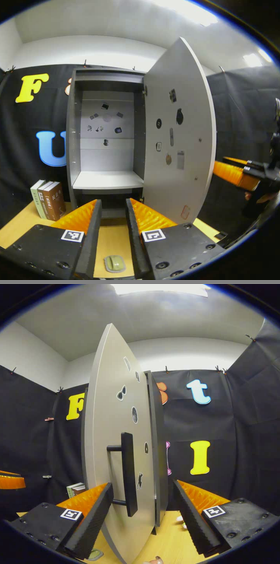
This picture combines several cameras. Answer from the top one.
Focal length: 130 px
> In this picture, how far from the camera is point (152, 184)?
about 48.0 cm
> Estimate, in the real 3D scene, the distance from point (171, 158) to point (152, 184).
about 18.1 cm
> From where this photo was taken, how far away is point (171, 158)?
about 37.4 cm
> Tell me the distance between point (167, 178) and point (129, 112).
about 59.9 cm
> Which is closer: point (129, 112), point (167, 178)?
point (167, 178)
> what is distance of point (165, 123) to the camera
about 41.6 cm
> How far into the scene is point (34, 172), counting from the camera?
about 67.2 cm
